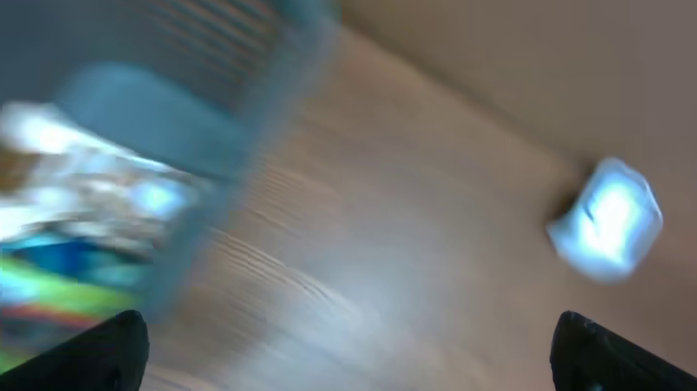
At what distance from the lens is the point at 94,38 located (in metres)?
0.472

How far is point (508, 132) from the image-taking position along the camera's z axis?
2.074 ft

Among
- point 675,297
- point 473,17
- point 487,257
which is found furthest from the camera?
point 675,297

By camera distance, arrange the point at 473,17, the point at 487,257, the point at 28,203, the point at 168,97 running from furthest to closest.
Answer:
the point at 487,257 > the point at 473,17 > the point at 168,97 > the point at 28,203

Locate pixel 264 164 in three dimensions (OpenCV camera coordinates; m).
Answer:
(-0.113, -0.042, 0.519)

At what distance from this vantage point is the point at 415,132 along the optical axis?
1.932ft

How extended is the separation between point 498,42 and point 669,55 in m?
0.197

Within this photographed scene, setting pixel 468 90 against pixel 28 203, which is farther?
pixel 468 90

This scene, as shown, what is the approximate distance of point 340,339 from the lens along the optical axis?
481 millimetres

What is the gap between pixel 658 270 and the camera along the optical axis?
632mm

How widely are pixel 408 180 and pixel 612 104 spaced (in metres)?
0.307

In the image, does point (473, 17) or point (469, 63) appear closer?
point (473, 17)

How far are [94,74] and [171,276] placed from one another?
0.267 meters

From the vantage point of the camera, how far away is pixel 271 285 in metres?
0.479

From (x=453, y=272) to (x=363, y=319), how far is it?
147mm

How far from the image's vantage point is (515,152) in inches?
24.62

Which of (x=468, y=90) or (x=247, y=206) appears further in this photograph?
(x=468, y=90)

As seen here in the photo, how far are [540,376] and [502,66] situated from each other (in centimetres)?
44.9

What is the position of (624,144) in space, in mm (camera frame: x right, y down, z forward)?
(429, -80, 594)

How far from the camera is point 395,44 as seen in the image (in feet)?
2.041

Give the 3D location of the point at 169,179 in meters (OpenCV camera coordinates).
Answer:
(-0.215, -0.019, 0.457)

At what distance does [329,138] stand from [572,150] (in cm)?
42.0

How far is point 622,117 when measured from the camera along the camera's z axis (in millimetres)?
555
